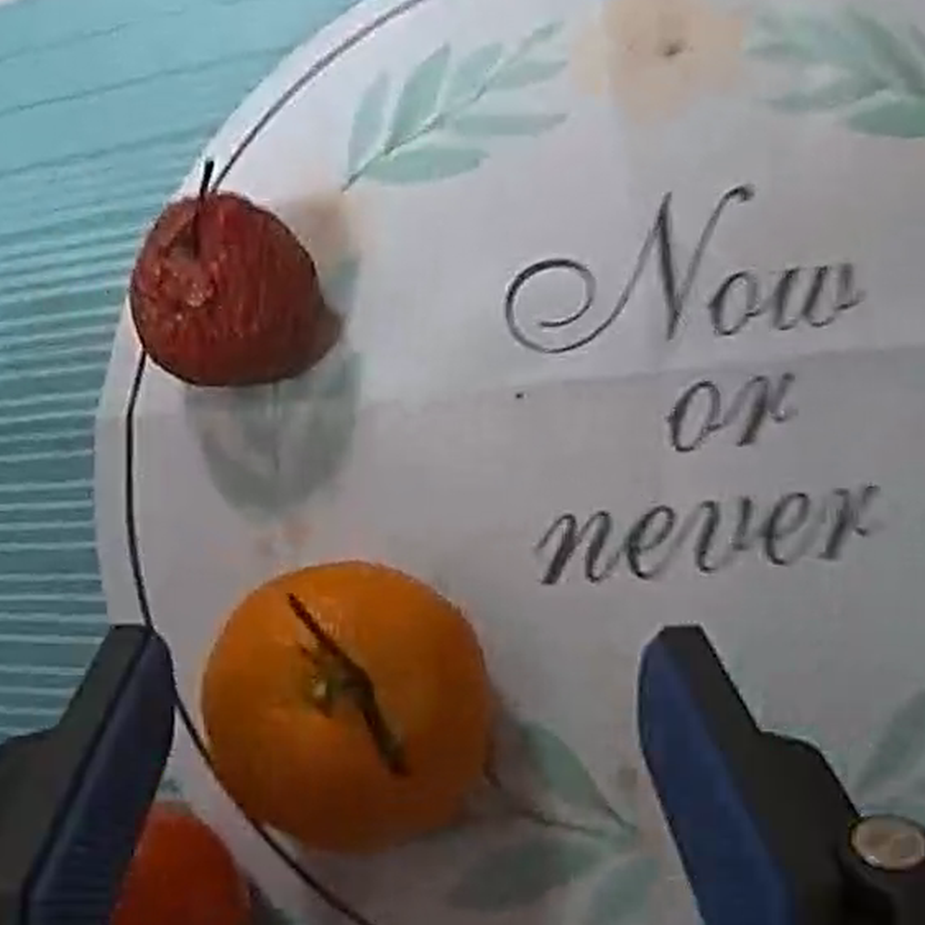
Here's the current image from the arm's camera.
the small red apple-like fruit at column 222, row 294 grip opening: 3.4 cm
